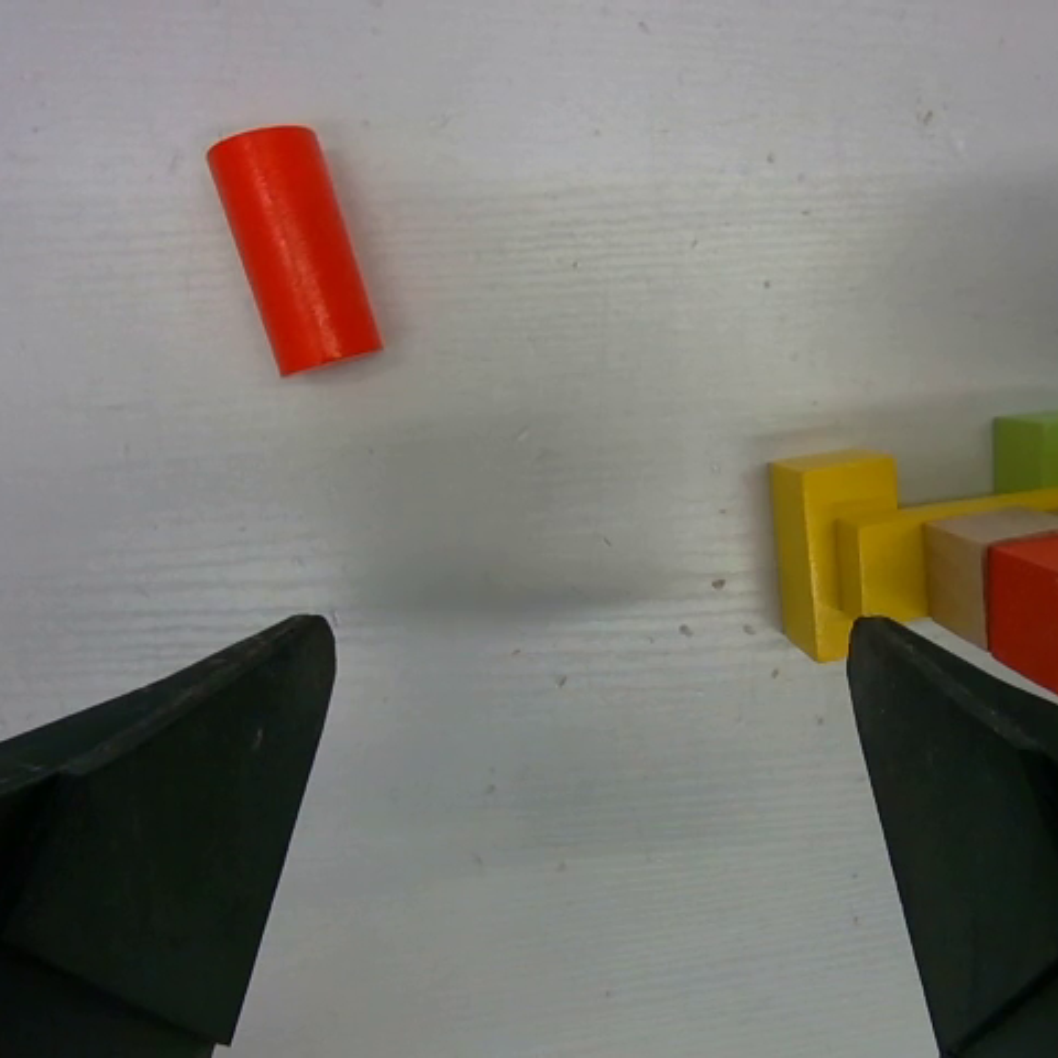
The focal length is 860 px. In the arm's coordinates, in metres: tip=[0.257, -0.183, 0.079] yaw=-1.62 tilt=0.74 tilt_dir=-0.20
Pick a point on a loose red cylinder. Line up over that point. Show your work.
Loose red cylinder: pixel (296, 247)
Where the gripper would land: (551, 592)
Offset right in the picture ~ -0.057 m
Offset up in the picture ~ 0.082 m
Picture right, in the arm's axes = (cos(yaw), sin(yaw)) = (cos(-1.62), sin(-1.62)) = (-0.049, -0.999)
Picture up, in the arm's axes = (-sin(yaw), cos(yaw)) = (0.999, -0.049)
Move = offset right * picture right + offset up * picture up = -0.057 * (-0.049, -0.999) + 0.082 * (0.999, -0.049) = (0.085, 0.053) m
Target = tip + move = (0.257, -0.183) + (0.085, 0.053) = (0.342, -0.130) m
Length of the move = sqrt(0.085**2 + 0.053**2) = 0.100 m
Lined up before moving (within 0.02 m)? 0.100 >= 0.02, so no
